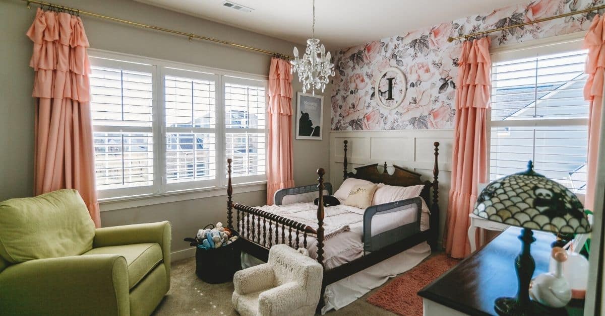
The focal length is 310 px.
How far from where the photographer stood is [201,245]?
9.62 feet

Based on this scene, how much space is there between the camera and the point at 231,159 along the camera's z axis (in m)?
3.61

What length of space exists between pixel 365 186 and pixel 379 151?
2.34ft

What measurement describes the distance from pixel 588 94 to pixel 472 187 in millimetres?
1264

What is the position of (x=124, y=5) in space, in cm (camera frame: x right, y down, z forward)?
(-172, -148, 299)

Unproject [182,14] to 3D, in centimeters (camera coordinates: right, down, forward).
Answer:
(-130, -156, 336)

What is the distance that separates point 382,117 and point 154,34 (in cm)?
294

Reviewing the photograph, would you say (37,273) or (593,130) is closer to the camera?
(37,273)

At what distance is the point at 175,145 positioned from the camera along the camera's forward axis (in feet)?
11.0

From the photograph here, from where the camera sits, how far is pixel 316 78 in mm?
2676

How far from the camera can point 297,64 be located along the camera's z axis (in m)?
2.63

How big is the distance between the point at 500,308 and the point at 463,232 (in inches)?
99.1

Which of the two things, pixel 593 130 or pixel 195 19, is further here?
pixel 195 19

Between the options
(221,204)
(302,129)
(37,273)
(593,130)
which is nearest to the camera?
(37,273)

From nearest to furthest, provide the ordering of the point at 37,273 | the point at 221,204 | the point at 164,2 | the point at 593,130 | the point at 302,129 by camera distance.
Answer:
the point at 37,273 < the point at 593,130 < the point at 164,2 < the point at 221,204 < the point at 302,129

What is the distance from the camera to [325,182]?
4676 millimetres

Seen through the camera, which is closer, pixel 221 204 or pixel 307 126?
pixel 221 204

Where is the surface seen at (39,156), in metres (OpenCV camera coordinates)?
(-2.16, -0.01, 2.54)

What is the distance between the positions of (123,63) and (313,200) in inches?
102

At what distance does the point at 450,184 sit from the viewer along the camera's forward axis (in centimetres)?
363

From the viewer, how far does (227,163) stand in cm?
376

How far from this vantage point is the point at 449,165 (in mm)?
3637

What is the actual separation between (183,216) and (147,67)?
1.63 metres
